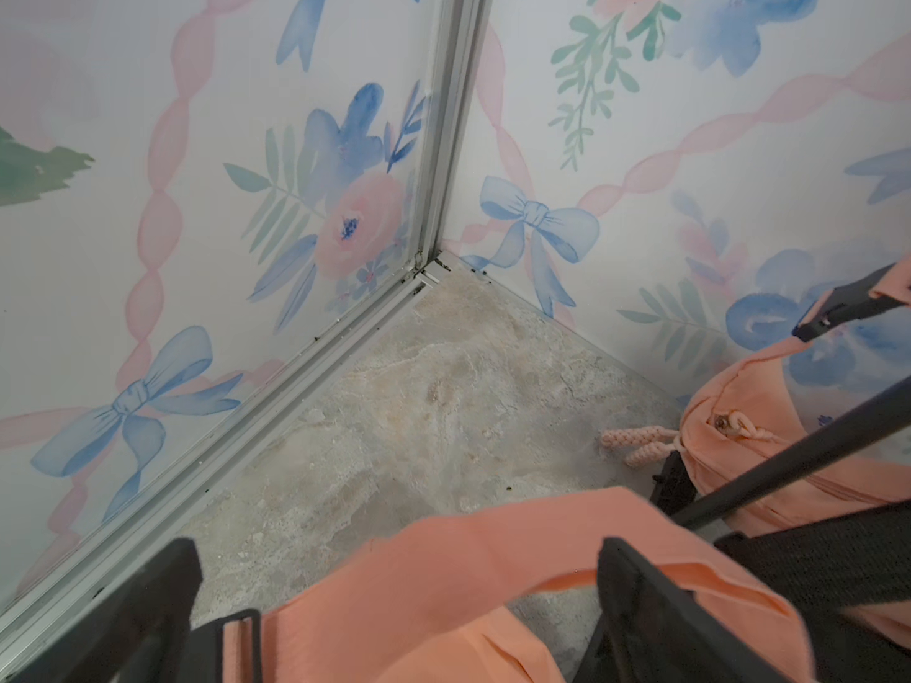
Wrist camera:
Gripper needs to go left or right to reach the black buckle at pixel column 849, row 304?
right
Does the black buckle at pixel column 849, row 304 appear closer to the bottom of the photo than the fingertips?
no
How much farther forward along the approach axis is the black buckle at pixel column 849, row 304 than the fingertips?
about 154 millimetres
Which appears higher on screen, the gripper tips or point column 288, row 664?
the gripper tips
